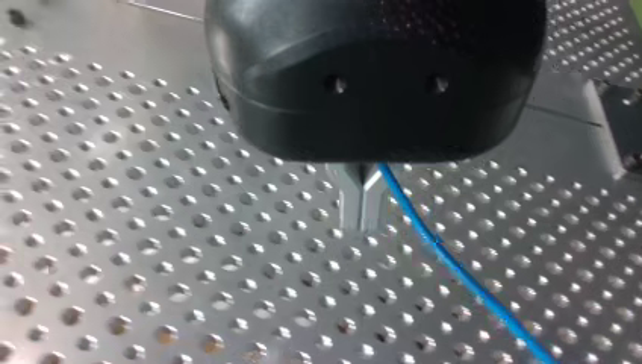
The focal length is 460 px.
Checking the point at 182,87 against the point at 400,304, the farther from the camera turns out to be the point at 182,87.
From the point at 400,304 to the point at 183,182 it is 132 millimetres.
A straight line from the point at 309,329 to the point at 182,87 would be 171 millimetres long.
